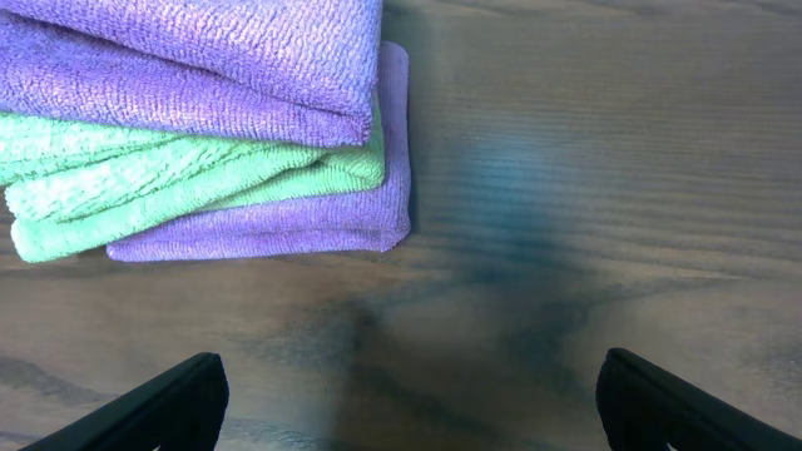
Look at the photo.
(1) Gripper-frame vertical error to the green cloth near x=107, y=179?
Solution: 2.2 centimeters up
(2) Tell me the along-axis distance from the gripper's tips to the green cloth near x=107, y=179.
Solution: 7.2 centimeters
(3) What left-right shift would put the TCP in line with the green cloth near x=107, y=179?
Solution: 11.0 centimeters to the left
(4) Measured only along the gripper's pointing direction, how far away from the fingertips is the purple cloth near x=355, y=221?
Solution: 8.9 centimeters
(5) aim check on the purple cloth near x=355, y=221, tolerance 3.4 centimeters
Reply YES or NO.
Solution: YES
